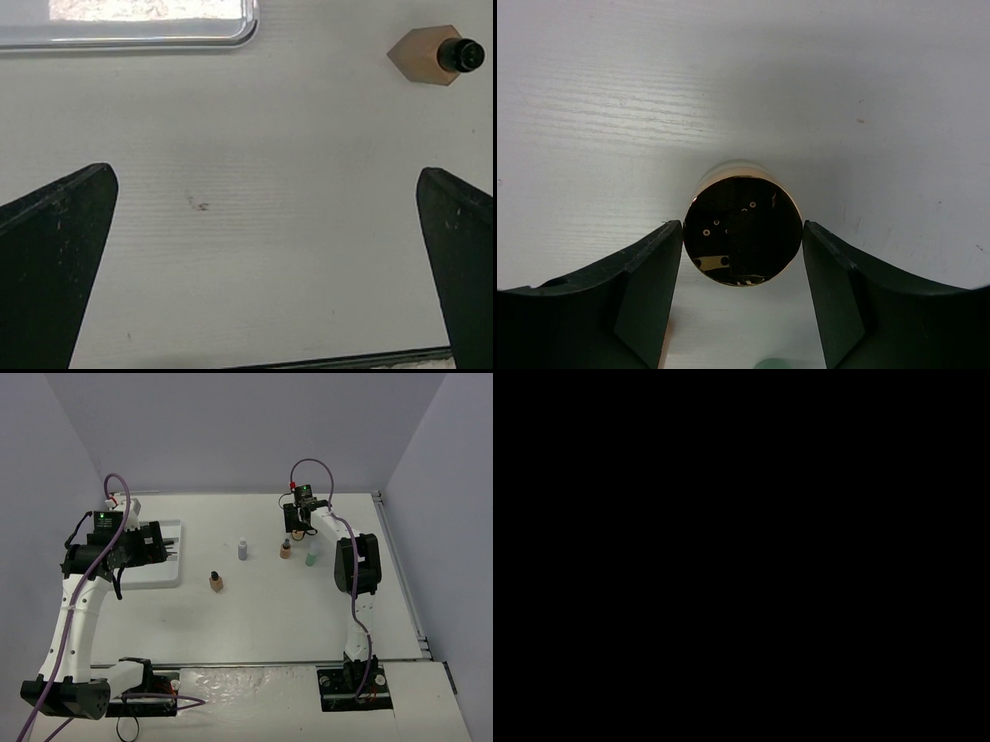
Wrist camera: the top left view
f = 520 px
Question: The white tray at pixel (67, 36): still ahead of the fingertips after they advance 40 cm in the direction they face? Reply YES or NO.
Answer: NO

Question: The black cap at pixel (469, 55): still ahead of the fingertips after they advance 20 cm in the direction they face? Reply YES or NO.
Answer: NO

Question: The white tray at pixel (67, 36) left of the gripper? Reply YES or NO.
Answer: YES

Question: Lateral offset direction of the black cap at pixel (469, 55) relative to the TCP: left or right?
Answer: right

